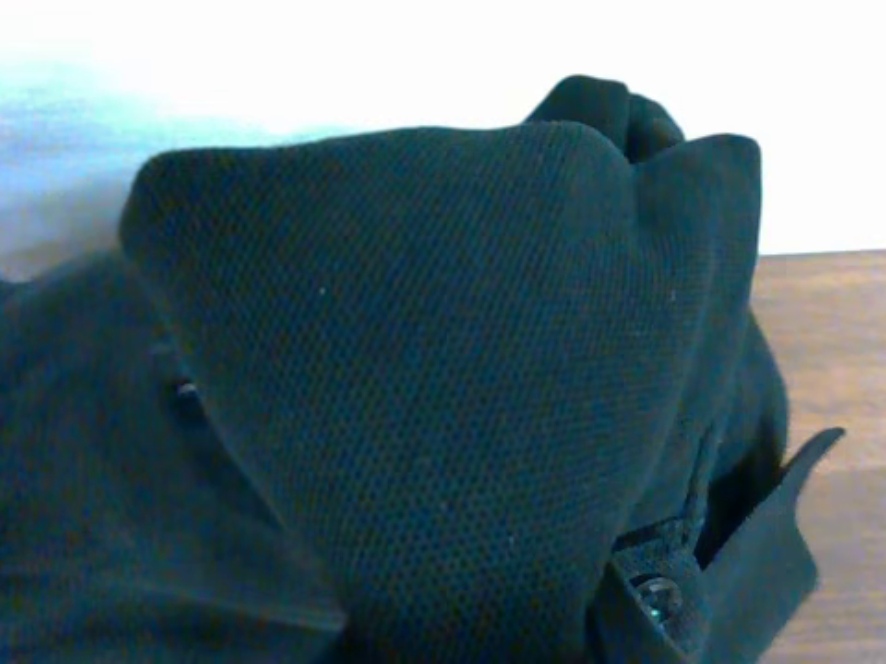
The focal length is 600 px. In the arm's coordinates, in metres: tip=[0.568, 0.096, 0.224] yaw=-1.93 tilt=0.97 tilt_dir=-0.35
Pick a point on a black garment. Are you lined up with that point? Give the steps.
Black garment: pixel (432, 369)
Going straight down, the gripper lands at: (500, 545)
Offset right in the image ≈ -0.008 m
Offset up in the image ≈ 0.013 m
Image right, in the arm's axes = (cos(yaw), sin(yaw)) = (cos(-1.93), sin(-1.93)) = (-0.352, -0.936)
Image up, in the arm's axes = (-sin(yaw), cos(yaw)) = (0.936, -0.352)
Move = offset right × image right + offset up × image up = -0.008 × (-0.352, -0.936) + 0.013 × (0.936, -0.352) = (0.015, 0.003) m
Goal = tip + move = (0.568, 0.096) + (0.015, 0.003) = (0.583, 0.099) m
Length of the move = √(0.015² + 0.003²) = 0.015 m
Lined up (within 0.02 m)? 0.015 < 0.02, so yes
